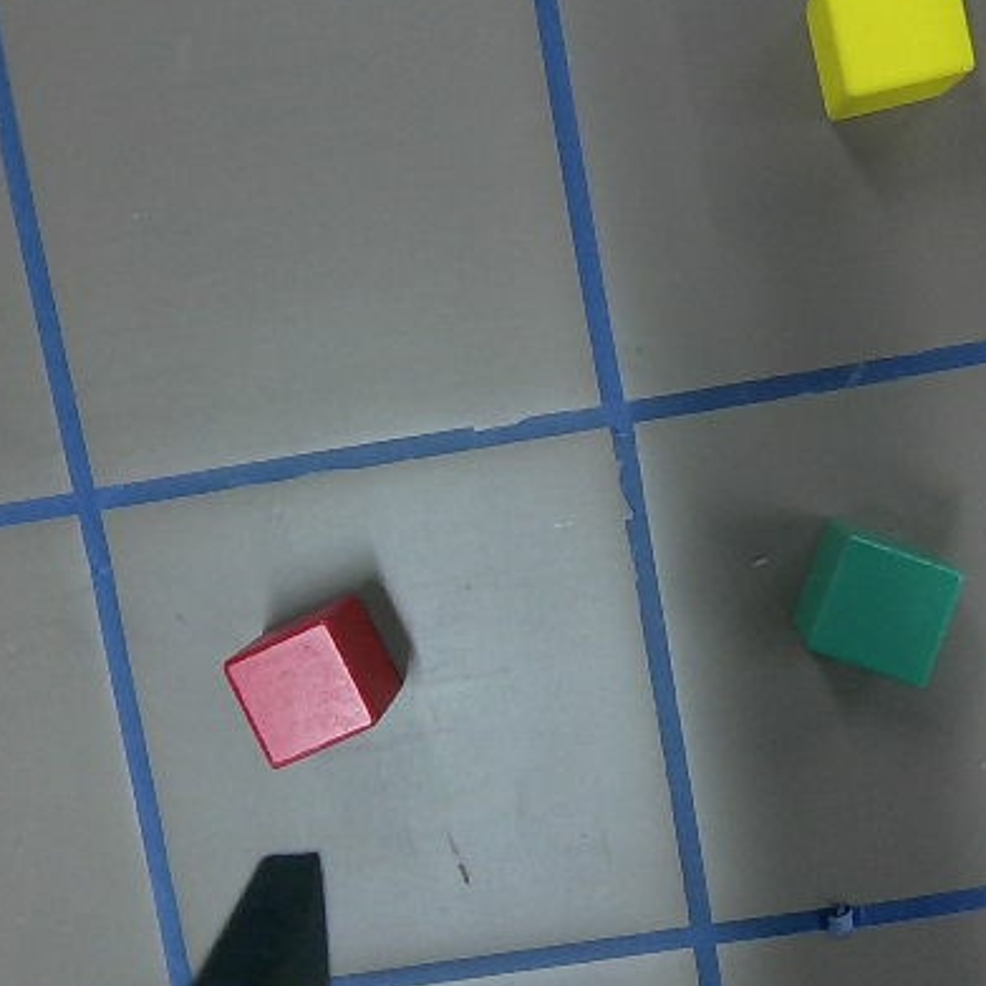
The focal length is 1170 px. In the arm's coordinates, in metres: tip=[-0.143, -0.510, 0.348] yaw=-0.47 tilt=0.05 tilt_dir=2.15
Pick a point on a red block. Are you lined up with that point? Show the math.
Red block: at (313, 682)
Going straight down, the gripper lands at: (647, 518)
Offset right in the image ≈ -0.136 m
Offset up in the image ≈ -0.058 m
Image right, in the arm's axes = (cos(yaw), sin(yaw)) = (cos(-0.47), sin(-0.47)) = (0.892, -0.453)
Image up, in the arm's axes = (-sin(yaw), cos(yaw)) = (0.453, 0.892)
Move = offset right × image right + offset up × image up = -0.136 × (0.892, -0.453) + (-0.058) × (0.453, 0.892) = (-0.148, 0.010) m
Target = tip + move = (-0.143, -0.510) + (-0.148, 0.010) = (-0.291, -0.500) m
Length of the move = √((-0.148)² + 0.010²) = 0.148 m
Lined up (within 0.02 m)? 0.148 ≥ 0.02, so no
